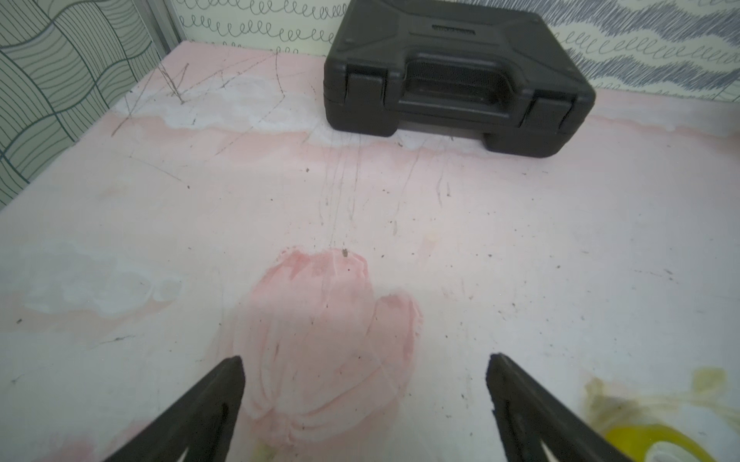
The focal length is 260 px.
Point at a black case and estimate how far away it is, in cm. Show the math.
Position in the image: (428, 61)
Endpoints: (327, 57), (594, 93)
Apparent size = √((594 - 327)² + (93 - 57)²) = 269 px
True size ≈ 22.2 cm
Depth = focal length · true size / apparent size = 260 · 22.2 / 269 = 21.5 cm
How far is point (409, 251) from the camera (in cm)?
19.2
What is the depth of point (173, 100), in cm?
27.8
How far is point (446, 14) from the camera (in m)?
0.286
